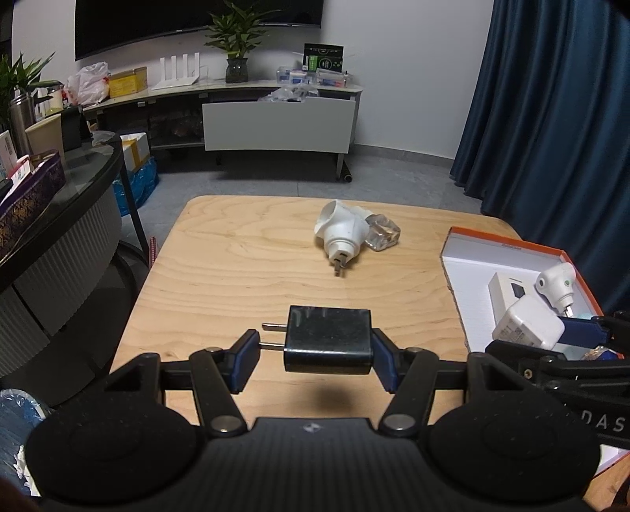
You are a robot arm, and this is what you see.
1. How far is point (105, 360) from point (254, 284), in inches? Number only.
22.9
2. How far is point (105, 360) from where the picture was taken, in inches? Number only.
23.0
3. Is the camera more than 20 inches away from point (290, 175)?
Yes
4. depth check: point (254, 284) beyond point (144, 200)?
No
5. I want to know how far point (97, 165) is from the camera. I need it in inches. Number only.
15.9
